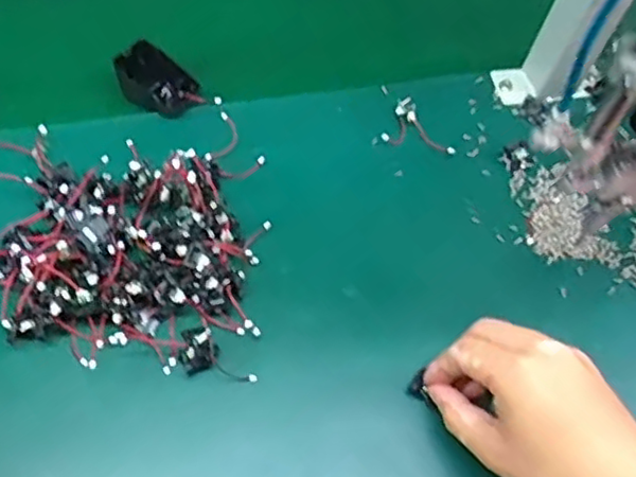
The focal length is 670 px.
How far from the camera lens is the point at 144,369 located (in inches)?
18.09

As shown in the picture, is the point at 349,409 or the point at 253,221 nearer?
the point at 349,409

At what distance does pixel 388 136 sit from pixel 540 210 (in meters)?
0.14

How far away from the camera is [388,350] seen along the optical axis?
0.49 m

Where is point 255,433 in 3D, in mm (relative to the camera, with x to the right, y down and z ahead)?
(-43, 132, 457)

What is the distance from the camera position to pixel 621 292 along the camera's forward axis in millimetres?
528

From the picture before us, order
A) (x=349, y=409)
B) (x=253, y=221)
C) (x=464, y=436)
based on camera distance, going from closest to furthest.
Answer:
(x=464, y=436) < (x=349, y=409) < (x=253, y=221)

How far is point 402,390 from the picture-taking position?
18.78 inches

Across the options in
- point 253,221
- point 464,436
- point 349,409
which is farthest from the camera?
point 253,221

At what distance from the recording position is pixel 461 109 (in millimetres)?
596

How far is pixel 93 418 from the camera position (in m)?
0.44

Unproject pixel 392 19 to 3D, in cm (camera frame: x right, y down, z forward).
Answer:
(10.9, -32.6, 100.6)

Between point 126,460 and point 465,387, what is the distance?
22.6 cm

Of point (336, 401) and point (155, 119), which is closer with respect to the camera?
point (336, 401)

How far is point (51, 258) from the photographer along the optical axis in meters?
0.46

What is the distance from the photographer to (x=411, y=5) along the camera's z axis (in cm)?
97.5

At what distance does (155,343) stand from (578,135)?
300mm

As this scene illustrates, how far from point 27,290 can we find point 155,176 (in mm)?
126

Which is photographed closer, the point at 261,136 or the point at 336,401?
the point at 336,401

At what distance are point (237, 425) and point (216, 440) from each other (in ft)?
0.06

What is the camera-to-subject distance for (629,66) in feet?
0.98

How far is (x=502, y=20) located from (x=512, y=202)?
0.41m

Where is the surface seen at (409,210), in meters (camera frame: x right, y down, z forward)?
(0.072, -0.022, 0.544)
